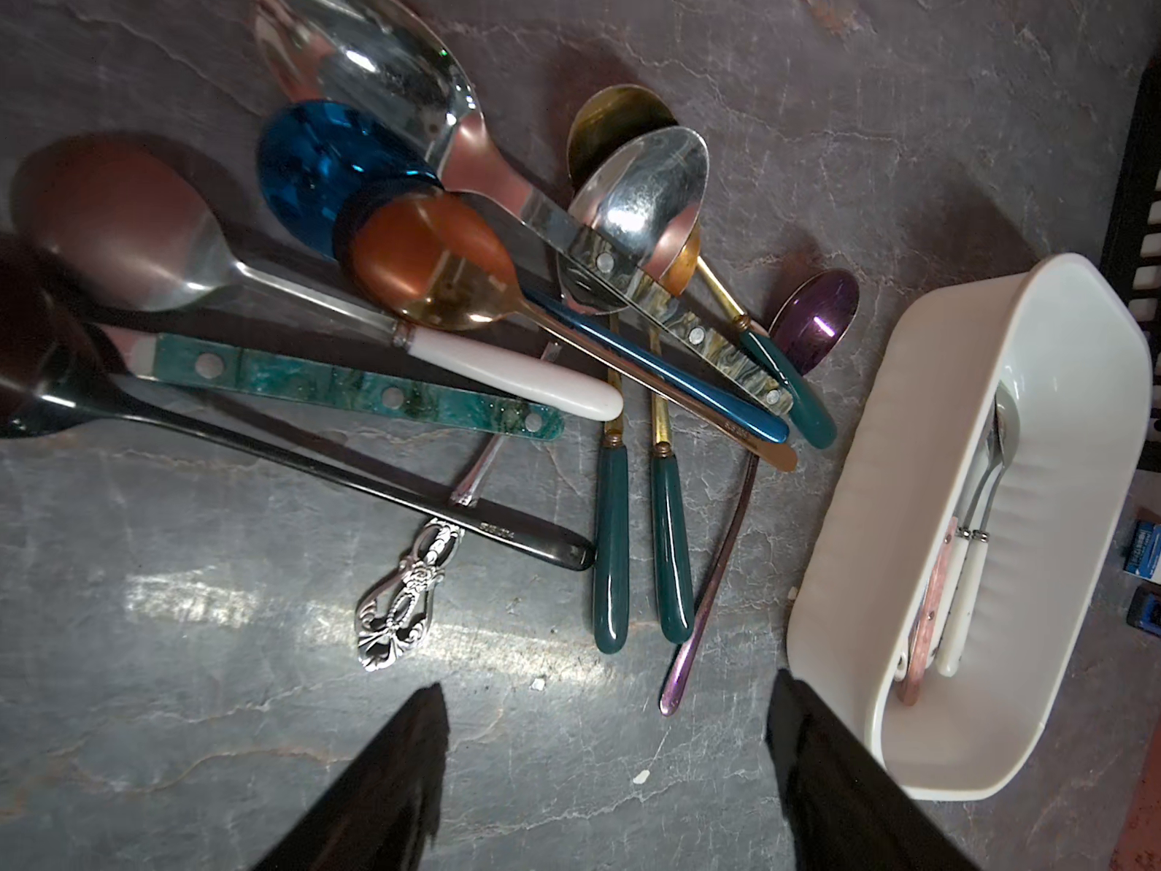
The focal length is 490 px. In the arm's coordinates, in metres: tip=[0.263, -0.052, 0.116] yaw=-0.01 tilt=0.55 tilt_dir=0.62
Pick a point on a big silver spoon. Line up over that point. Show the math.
Big silver spoon: pixel (113, 212)
Going straight down, the gripper lands at: (494, 536)
Offset right in the image ≈ -0.091 m
Offset up in the image ≈ 0.096 m
Image right, in the arm's axes = (cos(yaw), sin(yaw)) = (cos(-0.01), sin(-0.01)) = (1.000, -0.010)
Image up, in the arm's axes = (-sin(yaw), cos(yaw)) = (0.010, 1.000)
Move = offset right · image right + offset up · image up = -0.091 · (1.000, -0.010) + 0.096 · (0.010, 1.000) = (-0.090, 0.097) m
Target = tip + move = (0.263, -0.052) + (-0.090, 0.097) = (0.173, 0.045) m
Distance to move = √((-0.090)² + 0.097²) = 0.132 m
Already lined up (within 0.02 m)? 0.132 ≥ 0.02, so no
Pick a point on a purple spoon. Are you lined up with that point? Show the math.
Purple spoon: pixel (814, 318)
Going straight down, the gripper lands at: (494, 536)
Offset right in the image ≈ 0.139 m
Offset up in the image ≈ 0.075 m
Image right, in the arm's axes = (cos(yaw), sin(yaw)) = (cos(-0.01), sin(-0.01)) = (1.000, -0.010)
Image up, in the arm's axes = (-sin(yaw), cos(yaw)) = (0.010, 1.000)
Move = offset right · image right + offset up · image up = 0.139 · (1.000, -0.010) + 0.075 · (0.010, 1.000) = (0.140, 0.074) m
Target = tip + move = (0.263, -0.052) + (0.140, 0.074) = (0.403, 0.022) m
Distance to move = √(0.140² + 0.074²) = 0.158 m
Lined up (within 0.02 m)? 0.158 ≥ 0.02, so no
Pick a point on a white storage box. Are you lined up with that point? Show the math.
White storage box: pixel (1042, 331)
Going straight down, the gripper lands at: (494, 536)
Offset right in the image ≈ 0.325 m
Offset up in the image ≈ 0.071 m
Image right, in the arm's axes = (cos(yaw), sin(yaw)) = (cos(-0.01), sin(-0.01)) = (1.000, -0.010)
Image up, in the arm's axes = (-sin(yaw), cos(yaw)) = (0.010, 1.000)
Move = offset right · image right + offset up · image up = 0.325 · (1.000, -0.010) + 0.071 · (0.010, 1.000) = (0.326, 0.068) m
Target = tip + move = (0.263, -0.052) + (0.326, 0.068) = (0.589, 0.016) m
Distance to move = √(0.326² + 0.068²) = 0.333 m
Lined up (within 0.02 m)? 0.333 ≥ 0.02, so no
